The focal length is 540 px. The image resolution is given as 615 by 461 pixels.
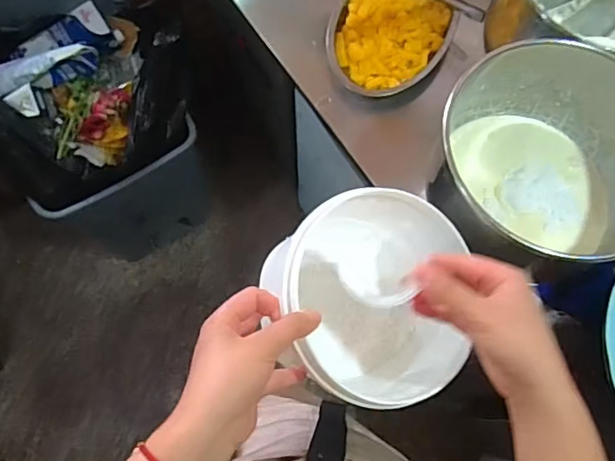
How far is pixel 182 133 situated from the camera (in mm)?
1096

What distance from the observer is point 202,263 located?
1444mm

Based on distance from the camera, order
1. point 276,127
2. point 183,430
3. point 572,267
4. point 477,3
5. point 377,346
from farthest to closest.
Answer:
point 276,127, point 477,3, point 572,267, point 377,346, point 183,430

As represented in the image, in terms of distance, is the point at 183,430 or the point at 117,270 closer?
the point at 183,430

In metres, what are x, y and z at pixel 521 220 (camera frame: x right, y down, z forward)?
(0.246, -0.012, 0.612)

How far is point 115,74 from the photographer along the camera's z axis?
1.05 m

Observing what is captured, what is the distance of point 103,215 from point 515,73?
1.17 meters

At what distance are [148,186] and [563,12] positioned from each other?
105.5 centimetres

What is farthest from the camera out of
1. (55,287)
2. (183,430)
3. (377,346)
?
(55,287)

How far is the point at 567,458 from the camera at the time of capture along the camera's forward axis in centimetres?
37.4

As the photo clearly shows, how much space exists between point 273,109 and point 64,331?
2.780 ft

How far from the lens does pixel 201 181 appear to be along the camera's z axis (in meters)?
1.48

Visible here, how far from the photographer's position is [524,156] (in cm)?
64.7

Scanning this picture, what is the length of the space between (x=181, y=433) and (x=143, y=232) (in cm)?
117.2

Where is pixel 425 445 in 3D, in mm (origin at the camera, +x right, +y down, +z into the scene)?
(292, 528, 1346)

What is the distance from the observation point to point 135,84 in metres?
1.01

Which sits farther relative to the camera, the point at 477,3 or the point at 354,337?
the point at 477,3

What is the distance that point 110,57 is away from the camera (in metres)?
1.07

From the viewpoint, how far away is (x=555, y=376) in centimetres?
37.5

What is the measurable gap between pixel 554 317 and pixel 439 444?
2.555ft

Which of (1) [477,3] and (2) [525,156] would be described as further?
(1) [477,3]

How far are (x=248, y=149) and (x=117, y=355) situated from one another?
1.916 feet

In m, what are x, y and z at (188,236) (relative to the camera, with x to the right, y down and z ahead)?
(-0.333, 0.014, 1.535)
